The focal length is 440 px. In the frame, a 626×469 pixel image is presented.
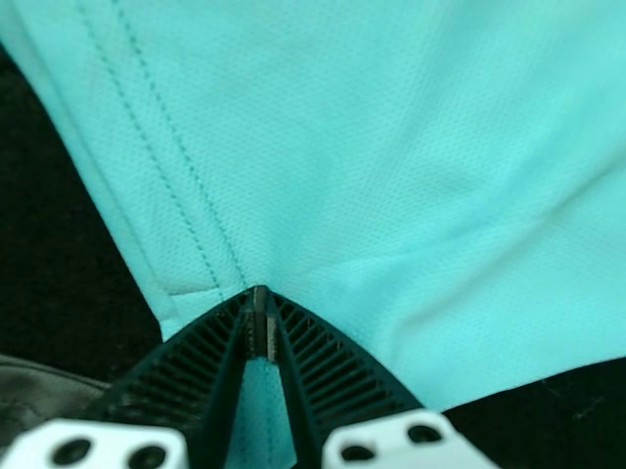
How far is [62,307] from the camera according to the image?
131 mm

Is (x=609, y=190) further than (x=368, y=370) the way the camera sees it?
Yes

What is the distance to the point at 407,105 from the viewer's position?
0.404ft

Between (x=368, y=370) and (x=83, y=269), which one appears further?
(x=83, y=269)

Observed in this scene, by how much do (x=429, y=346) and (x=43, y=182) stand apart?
0.400 feet

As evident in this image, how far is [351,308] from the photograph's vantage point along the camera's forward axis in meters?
0.13

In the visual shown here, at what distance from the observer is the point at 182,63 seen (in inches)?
4.61

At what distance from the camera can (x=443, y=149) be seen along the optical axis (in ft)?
0.41

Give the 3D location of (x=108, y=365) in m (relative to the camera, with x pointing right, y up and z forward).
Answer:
(-0.059, -0.043, 0.137)

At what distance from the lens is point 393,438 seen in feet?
0.24

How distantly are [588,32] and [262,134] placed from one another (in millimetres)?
95

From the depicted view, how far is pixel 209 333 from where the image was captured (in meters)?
0.11

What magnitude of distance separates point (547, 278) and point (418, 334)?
44 millimetres

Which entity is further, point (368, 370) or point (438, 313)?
point (438, 313)

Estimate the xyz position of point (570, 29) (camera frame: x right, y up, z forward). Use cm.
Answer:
(7.5, 5.5, 12.3)

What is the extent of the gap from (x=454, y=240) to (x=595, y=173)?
0.05 m

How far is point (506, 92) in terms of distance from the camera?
126 mm
